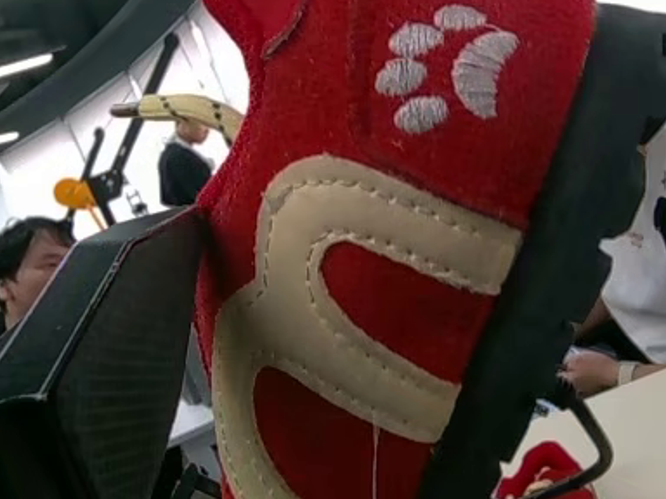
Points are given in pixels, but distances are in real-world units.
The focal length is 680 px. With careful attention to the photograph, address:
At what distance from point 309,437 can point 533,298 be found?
0.039 m

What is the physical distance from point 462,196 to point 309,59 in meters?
0.029

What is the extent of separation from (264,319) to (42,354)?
3.8 cm

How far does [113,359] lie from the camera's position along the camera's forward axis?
0.239 ft

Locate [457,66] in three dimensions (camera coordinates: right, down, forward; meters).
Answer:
(0.016, -0.023, 0.084)

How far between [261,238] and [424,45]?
0.035m

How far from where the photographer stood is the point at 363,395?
0.095m

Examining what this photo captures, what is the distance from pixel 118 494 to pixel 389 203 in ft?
0.148

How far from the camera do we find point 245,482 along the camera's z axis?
4.21 inches

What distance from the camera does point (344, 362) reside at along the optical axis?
9.5 cm

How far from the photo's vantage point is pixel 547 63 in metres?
0.082

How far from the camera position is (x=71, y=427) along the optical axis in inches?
2.58

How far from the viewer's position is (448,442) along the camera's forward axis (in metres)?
0.092

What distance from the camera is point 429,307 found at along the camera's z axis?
0.089 m

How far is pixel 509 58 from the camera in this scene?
0.271ft

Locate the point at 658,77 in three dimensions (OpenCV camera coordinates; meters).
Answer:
(0.041, -0.022, 0.081)

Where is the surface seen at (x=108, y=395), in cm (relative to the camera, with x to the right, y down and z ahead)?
(-2.3, 1.5, 7.2)
